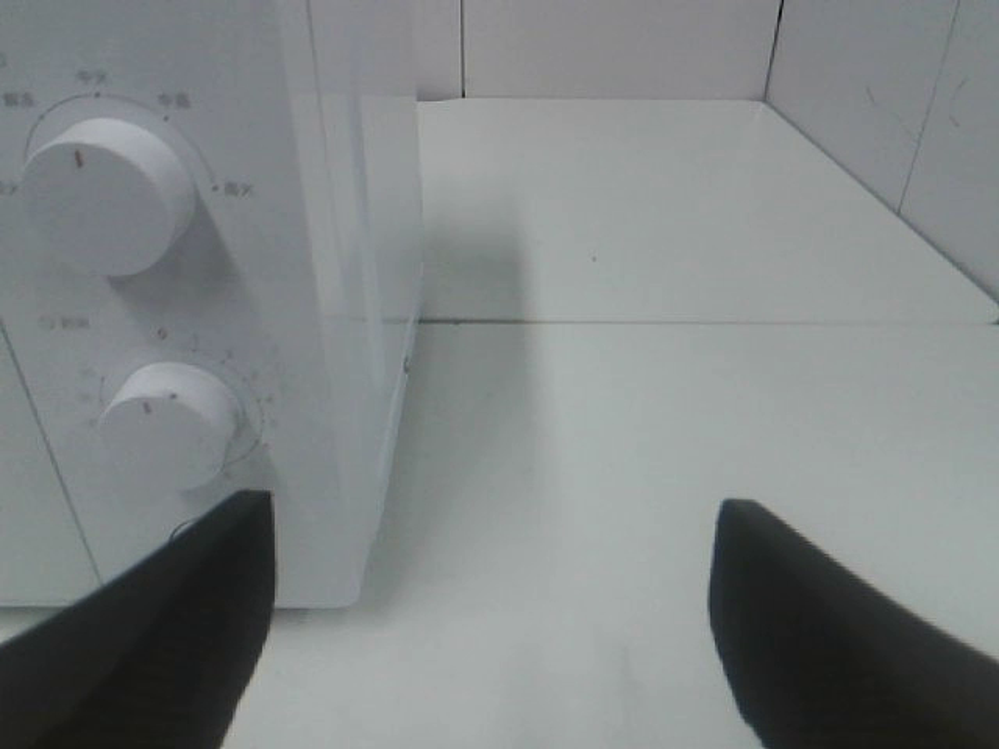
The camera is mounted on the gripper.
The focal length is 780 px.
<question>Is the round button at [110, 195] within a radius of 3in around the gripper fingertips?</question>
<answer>nope</answer>
